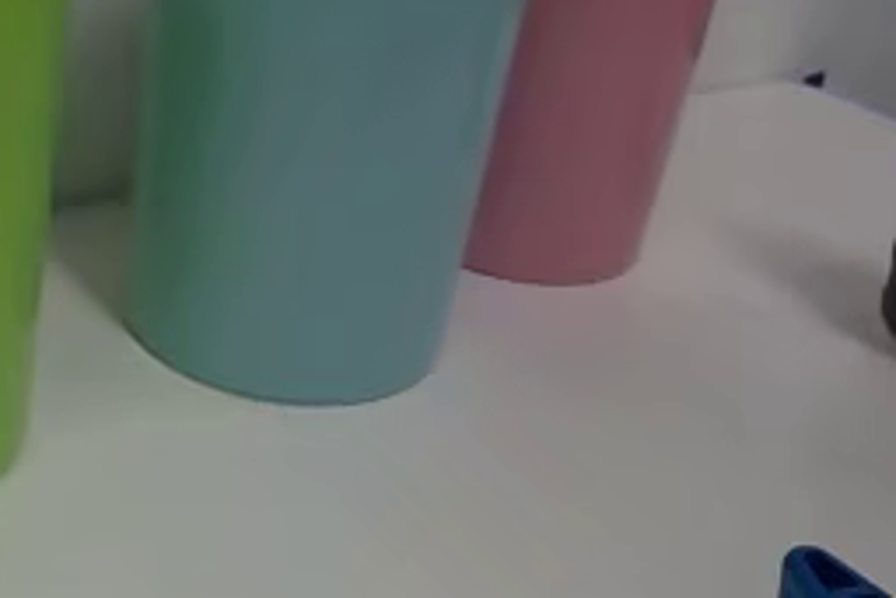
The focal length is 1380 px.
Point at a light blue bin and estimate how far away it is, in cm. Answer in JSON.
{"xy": [323, 54], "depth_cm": 48.5}
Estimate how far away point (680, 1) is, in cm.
61.3
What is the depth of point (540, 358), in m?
0.611
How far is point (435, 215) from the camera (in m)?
0.534
